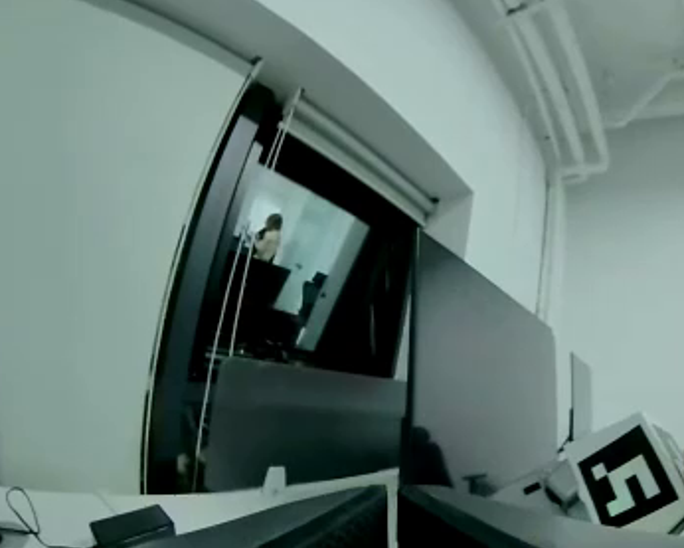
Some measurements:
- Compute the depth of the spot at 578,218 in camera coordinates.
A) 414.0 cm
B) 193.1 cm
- B)
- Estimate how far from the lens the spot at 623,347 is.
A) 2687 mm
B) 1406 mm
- B)
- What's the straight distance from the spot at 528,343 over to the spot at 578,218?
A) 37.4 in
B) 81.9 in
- B)
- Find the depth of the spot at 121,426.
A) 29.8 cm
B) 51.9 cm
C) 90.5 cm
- B)
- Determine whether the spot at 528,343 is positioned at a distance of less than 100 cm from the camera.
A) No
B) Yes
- B)
